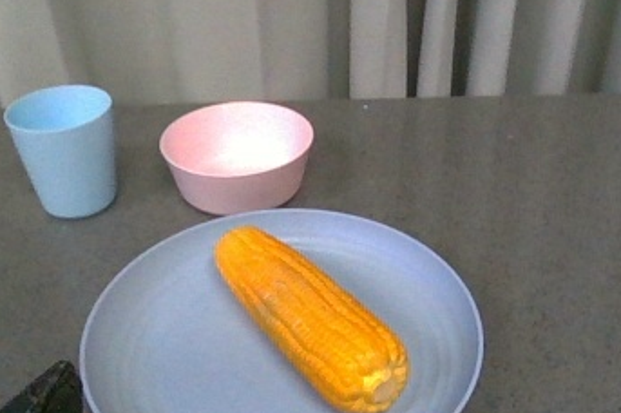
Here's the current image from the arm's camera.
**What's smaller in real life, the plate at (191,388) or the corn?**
corn

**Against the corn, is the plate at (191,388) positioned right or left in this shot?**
left

